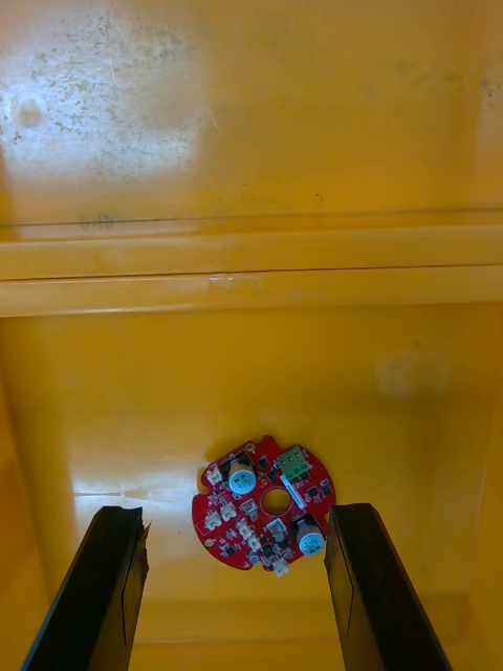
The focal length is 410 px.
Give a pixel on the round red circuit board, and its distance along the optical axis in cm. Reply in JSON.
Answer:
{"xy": [267, 503], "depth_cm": 26.3}

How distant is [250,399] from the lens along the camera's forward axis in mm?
250

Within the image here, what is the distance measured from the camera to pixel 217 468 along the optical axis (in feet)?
0.81

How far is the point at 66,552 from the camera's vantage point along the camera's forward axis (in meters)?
0.29

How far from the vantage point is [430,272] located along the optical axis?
0.529ft

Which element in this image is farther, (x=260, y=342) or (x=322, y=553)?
(x=322, y=553)

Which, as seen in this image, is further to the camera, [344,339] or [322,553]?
[322,553]

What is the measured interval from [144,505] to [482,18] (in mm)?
330

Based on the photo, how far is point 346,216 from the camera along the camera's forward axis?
0.719ft

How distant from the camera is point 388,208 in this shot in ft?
0.71

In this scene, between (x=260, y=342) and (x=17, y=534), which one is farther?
(x=17, y=534)

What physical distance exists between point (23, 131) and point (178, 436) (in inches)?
7.50

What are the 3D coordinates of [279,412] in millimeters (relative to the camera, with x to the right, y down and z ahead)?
(23, 53, 252)

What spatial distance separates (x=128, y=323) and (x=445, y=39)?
0.22 metres

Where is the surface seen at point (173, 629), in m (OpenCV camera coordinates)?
(-0.051, 0.227, 0.304)

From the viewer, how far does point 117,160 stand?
8.40 inches

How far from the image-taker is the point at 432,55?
0.20 meters

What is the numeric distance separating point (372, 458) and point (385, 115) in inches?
7.81
